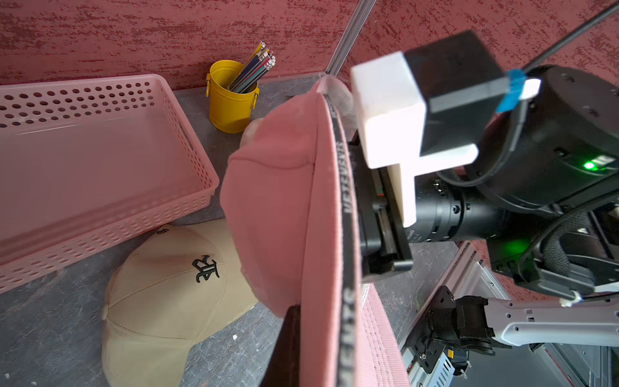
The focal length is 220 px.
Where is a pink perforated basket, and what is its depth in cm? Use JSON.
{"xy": [106, 167], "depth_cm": 38.9}
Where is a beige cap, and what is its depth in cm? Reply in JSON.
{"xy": [179, 291], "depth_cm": 28.8}
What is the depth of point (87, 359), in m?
0.289
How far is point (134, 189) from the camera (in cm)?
39.2
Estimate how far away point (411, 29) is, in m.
0.615
